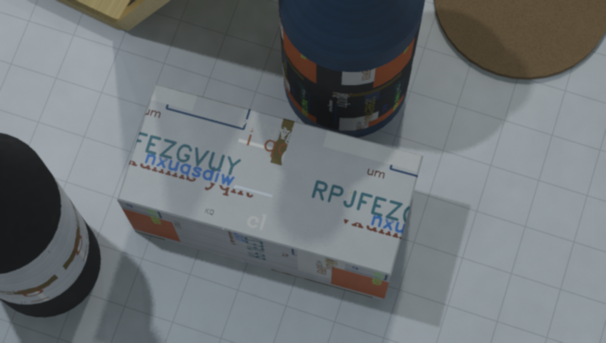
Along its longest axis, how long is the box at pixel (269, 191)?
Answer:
I'd guess 13.8 cm.
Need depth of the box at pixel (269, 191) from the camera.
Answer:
It's roughly 64.7 cm from the lens.
